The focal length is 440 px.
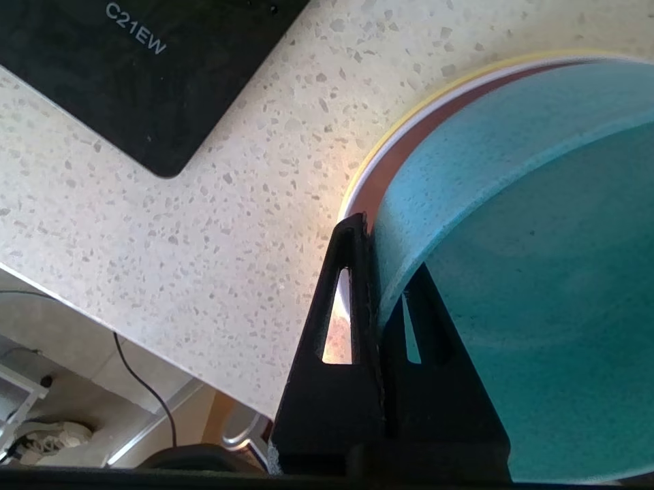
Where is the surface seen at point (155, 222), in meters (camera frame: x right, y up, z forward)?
(-0.077, 0.010, 0.199)

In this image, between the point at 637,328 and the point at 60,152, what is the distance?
0.23 m

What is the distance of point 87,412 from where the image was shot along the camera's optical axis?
1512mm

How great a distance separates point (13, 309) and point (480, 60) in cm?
156.4

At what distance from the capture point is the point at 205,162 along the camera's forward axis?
0.18 metres

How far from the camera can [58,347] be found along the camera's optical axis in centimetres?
139.1

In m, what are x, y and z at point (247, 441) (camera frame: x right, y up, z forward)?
(-0.144, -0.358, 0.798)

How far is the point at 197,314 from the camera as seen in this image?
228 mm

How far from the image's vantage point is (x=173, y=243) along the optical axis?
0.20 m

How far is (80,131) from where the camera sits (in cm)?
17.6

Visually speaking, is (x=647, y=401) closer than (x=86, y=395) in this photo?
Yes

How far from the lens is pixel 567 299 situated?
0.521ft

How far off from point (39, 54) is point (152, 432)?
1647 millimetres

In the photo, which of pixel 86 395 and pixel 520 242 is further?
pixel 86 395

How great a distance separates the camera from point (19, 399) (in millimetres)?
1463

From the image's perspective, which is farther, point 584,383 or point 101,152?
point 101,152

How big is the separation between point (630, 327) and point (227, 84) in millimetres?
162

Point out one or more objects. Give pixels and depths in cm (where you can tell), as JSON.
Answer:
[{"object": "pale pink bowl", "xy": [384, 184]}, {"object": "light blue bowl", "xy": [568, 307], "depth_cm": 15.9}]
